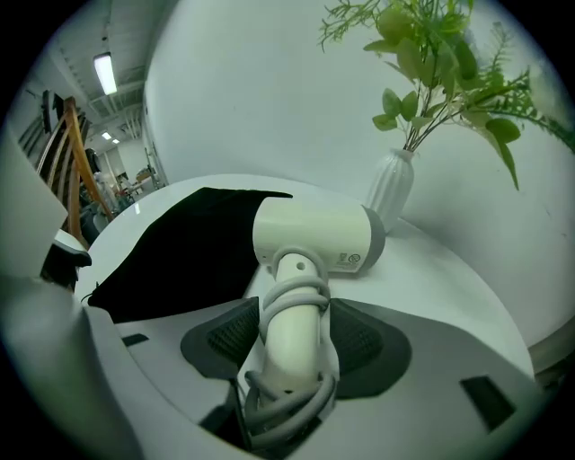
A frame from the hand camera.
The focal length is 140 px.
> Give the depth of pixel column 388, row 169 relative to the camera. Answer in cm. Tell me briefly.
14.3 cm from the camera.
> What's the camera's distance to pixel column 239, row 337? Answer in cm. Tell me briefly.
Looks like 6.7 cm.
> Point to the handle.
column 295, row 333
